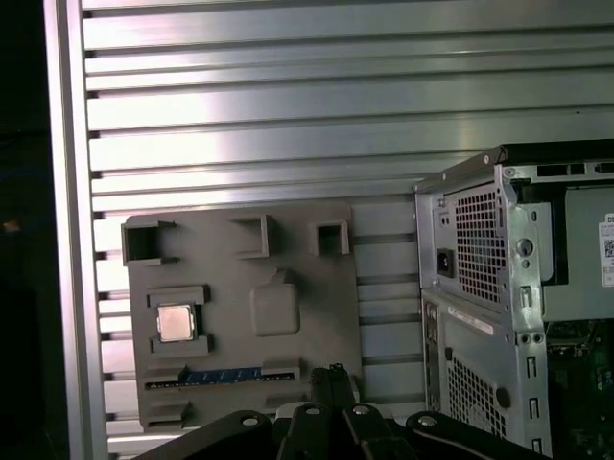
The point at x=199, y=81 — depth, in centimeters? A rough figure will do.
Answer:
Estimated at 38 cm.
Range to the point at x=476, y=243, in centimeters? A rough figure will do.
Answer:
28 cm from the camera.
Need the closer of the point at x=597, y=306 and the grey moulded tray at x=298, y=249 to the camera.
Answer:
That's the point at x=597, y=306.
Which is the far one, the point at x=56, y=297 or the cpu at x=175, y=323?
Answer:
The point at x=56, y=297, I'd say.
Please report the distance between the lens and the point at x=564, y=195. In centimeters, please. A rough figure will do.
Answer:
It's roughly 21 cm from the lens.
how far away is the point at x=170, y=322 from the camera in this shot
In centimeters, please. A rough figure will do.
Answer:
That's 35 cm.
